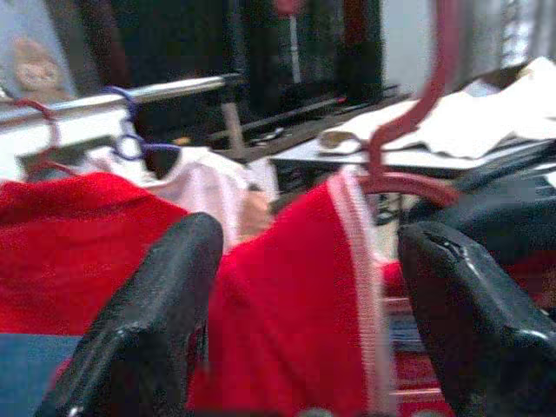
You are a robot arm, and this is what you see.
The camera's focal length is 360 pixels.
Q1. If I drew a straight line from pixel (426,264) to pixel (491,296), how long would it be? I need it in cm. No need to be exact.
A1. ~2 cm.

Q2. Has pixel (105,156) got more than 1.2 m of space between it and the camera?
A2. No.

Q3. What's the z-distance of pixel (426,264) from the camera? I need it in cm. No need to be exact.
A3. ~8 cm.

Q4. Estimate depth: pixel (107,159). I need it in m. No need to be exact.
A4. ~0.54 m.

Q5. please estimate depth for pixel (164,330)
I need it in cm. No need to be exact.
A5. ~6 cm.

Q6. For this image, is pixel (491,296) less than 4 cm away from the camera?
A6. No.

